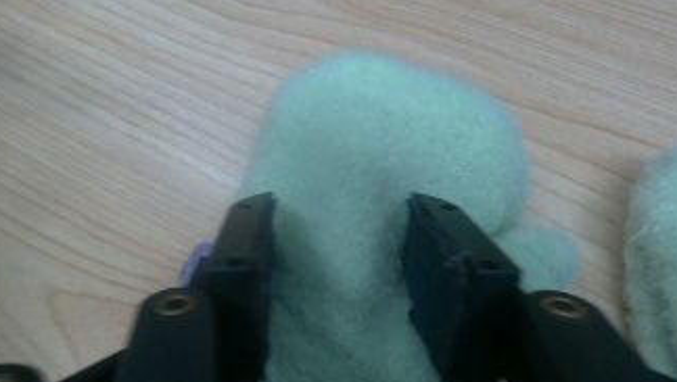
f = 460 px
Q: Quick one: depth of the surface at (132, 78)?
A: The depth at the surface at (132, 78) is 148 mm.
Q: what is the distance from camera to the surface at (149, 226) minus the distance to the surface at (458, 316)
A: Subtracting the depth of the surface at (458, 316) from that of the surface at (149, 226) gives 52 mm.
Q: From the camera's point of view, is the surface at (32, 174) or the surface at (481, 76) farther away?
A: Seen from the camera, of the surface at (481, 76) and the surface at (32, 174) the further one is the surface at (481, 76).
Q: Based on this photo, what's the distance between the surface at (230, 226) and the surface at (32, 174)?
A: The Euclidean distance from the surface at (230, 226) to the surface at (32, 174) measures 87 mm.
